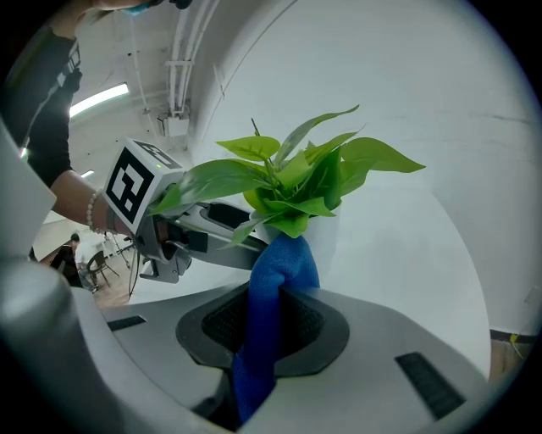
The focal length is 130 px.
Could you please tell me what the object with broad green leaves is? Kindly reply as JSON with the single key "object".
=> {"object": "potted plant"}
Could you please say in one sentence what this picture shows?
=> A gripper holds a blue cloth near a leafy green potted plant on a white table, while another gripper with a black-and-white marker reaches in from the left, and a person's arm is visible.
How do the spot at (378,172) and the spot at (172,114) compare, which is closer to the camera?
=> the spot at (378,172)
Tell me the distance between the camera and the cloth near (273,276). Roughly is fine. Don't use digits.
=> eight centimetres
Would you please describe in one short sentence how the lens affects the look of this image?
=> The image has a wide fisheye look, with curved lines and dark corners.
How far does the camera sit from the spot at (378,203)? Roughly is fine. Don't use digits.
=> fifty-two centimetres
